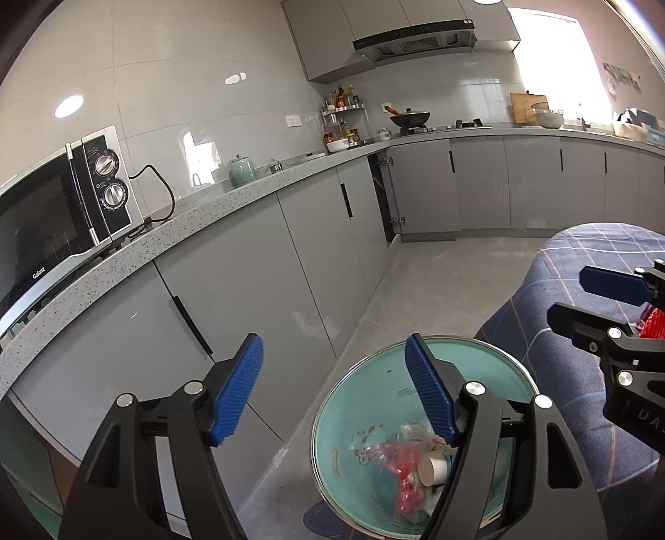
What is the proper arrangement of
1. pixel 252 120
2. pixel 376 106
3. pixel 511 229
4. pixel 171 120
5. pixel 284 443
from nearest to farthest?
pixel 284 443, pixel 171 120, pixel 252 120, pixel 511 229, pixel 376 106

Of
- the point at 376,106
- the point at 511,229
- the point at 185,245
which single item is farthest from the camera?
the point at 376,106

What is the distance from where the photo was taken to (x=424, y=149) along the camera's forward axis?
1.472 meters

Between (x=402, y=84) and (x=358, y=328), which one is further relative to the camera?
(x=402, y=84)

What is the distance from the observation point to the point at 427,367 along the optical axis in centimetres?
8.6

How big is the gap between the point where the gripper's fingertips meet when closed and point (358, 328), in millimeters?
1066

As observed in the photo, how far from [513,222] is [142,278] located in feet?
6.449

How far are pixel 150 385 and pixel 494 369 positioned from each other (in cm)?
53.6

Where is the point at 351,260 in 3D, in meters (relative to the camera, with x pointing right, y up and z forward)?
(0.078, 0.053, 1.080)

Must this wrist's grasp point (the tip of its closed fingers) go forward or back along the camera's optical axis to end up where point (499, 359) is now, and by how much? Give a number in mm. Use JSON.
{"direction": "forward", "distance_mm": 82}

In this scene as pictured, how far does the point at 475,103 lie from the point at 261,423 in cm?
244.2

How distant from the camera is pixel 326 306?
90.3 centimetres

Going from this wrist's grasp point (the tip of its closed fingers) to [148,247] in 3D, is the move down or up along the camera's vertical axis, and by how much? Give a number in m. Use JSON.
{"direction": "up", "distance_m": 0.078}

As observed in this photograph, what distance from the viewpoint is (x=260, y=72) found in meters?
1.260

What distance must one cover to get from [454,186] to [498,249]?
20.37 inches

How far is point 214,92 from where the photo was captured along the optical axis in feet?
3.283

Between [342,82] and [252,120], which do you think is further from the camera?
[342,82]

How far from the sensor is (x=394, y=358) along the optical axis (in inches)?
11.24

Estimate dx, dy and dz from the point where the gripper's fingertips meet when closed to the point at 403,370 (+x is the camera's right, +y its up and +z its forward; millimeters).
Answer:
(87, -85, 161)

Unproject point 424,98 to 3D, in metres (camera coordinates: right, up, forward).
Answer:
(0.767, 1.465, 1.678)

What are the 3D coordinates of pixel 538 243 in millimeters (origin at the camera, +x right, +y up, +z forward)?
(1431, 207, 1353)

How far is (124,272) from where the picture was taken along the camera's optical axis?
0.312 m

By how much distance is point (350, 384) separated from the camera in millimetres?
264

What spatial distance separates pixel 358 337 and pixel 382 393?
2.841 feet

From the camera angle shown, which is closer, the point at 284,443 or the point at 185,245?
the point at 185,245

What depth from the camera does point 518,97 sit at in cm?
124.7

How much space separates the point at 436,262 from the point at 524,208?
0.777 m
